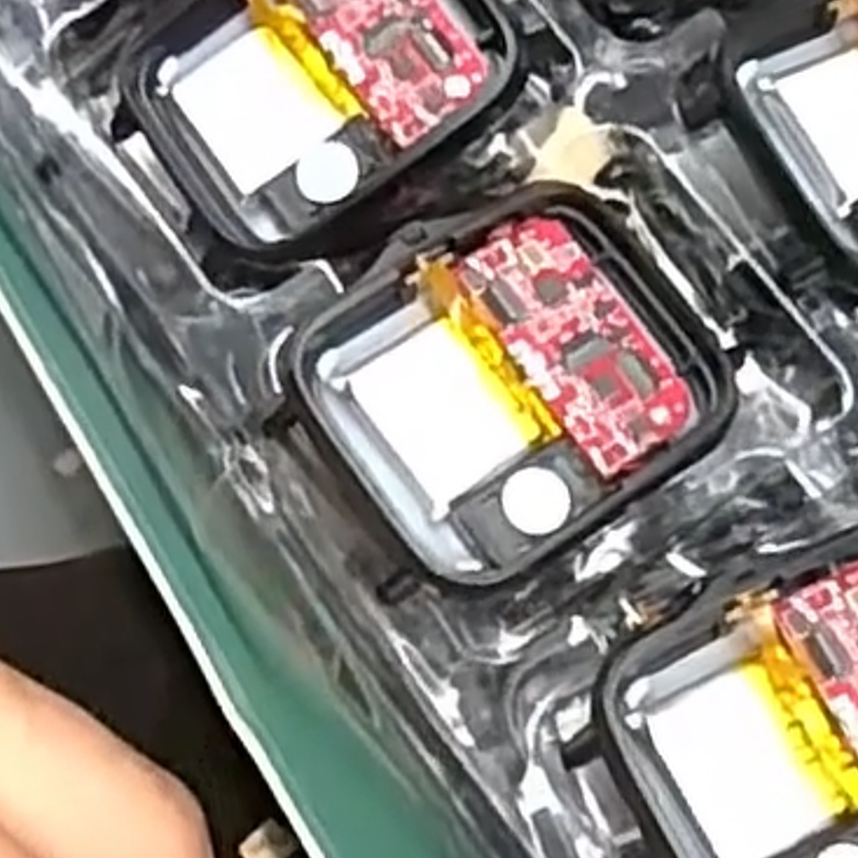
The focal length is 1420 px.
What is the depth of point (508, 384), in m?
0.153
